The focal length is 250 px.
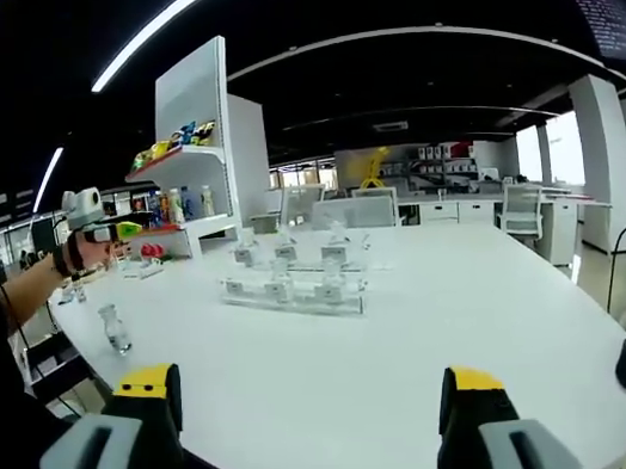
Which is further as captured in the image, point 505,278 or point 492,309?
point 505,278

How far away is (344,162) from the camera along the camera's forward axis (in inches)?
223.15

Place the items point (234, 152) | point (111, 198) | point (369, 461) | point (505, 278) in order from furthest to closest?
point (111, 198), point (234, 152), point (505, 278), point (369, 461)

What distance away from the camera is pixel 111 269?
107.6 centimetres

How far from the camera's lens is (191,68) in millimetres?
1277

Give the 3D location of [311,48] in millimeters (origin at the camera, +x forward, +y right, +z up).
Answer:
(2445, -16, 2270)

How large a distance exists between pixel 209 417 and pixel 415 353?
27.9 centimetres

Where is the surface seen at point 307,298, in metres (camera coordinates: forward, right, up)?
(0.478, -0.010, -0.125)

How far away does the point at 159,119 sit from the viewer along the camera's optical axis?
1.485m

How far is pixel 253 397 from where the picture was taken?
25.3 cm

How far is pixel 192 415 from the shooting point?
21.7 centimetres

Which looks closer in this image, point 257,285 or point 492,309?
point 492,309

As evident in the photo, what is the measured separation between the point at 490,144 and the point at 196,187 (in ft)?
20.489

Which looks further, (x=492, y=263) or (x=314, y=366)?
(x=492, y=263)

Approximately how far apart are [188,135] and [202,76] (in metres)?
0.499

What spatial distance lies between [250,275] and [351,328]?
0.269m

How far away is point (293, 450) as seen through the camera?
0.174 metres

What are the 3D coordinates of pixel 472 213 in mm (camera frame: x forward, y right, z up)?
(2129, 1573, 234)

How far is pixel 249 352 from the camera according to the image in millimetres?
352

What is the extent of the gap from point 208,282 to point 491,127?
664.2 centimetres

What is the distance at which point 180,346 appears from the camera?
371mm

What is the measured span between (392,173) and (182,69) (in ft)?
16.942

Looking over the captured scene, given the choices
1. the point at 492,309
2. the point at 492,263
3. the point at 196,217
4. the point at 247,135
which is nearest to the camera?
the point at 492,309
